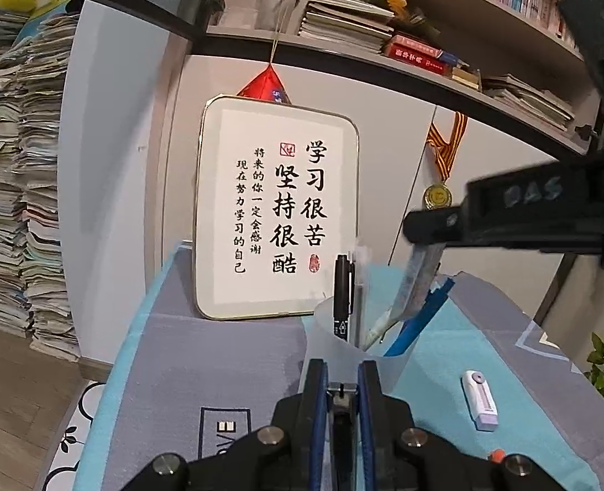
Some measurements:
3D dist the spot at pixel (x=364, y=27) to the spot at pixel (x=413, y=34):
213 millimetres
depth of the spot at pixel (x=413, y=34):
720 millimetres
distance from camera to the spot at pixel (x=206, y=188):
333 millimetres
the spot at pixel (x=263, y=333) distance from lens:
333 millimetres
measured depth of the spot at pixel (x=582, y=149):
670 millimetres
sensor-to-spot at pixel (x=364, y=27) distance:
599 millimetres
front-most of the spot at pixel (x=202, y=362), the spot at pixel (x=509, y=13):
the spot at pixel (x=202, y=362)
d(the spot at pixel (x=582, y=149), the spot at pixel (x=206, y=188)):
942 millimetres
